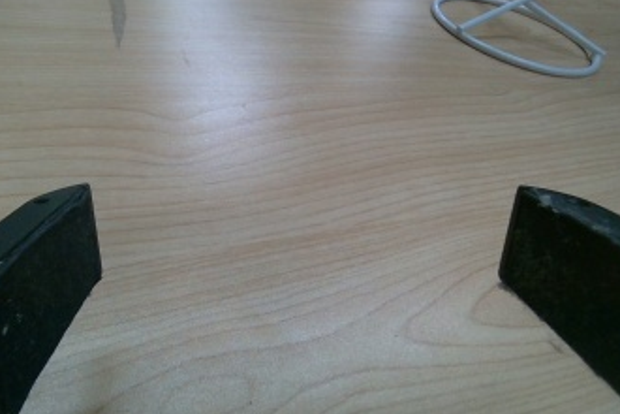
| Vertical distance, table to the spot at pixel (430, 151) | 0.0 in |
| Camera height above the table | 4.7 in |
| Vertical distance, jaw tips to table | 1.5 in |
